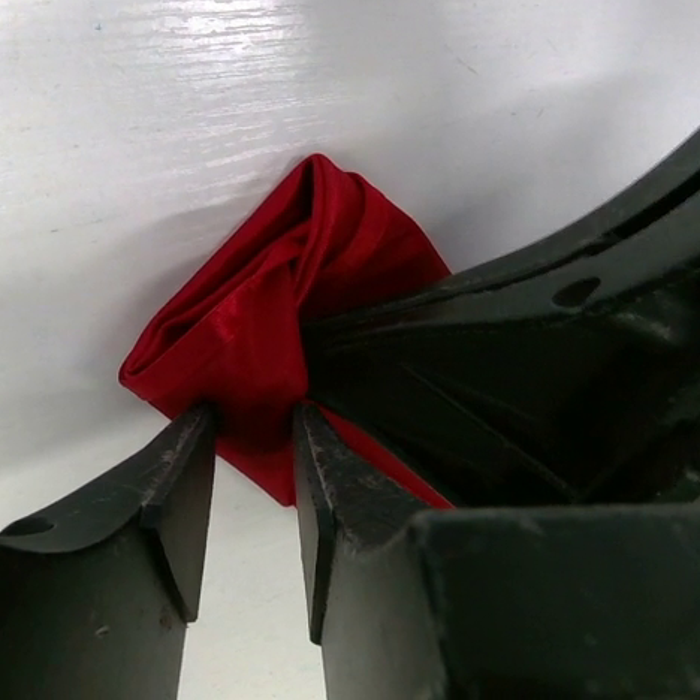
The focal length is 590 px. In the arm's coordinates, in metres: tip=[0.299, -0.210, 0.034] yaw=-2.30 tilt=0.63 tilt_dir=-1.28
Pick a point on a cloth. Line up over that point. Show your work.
Cloth: pixel (326, 247)
Where the gripper would land: (251, 410)
Error right in the image ≈ 0.022 m
Error up in the image ≈ 0.040 m
Image right, in the arm's axes = (cos(yaw), sin(yaw)) = (cos(-2.30), sin(-2.30)) = (-0.666, -0.746)
Image up, in the arm's axes = (-sin(yaw), cos(yaw)) = (0.746, -0.666)
Move = error right × image right + error up × image up = 0.022 × (-0.666, -0.746) + 0.040 × (0.746, -0.666) = (0.015, -0.043) m
Target = tip + move = (0.299, -0.210) + (0.015, -0.043) = (0.314, -0.253) m
Length of the move = √(0.015² + (-0.043)²) = 0.046 m
Already lined up (within 0.02 m)? 0.046 ≥ 0.02, so no
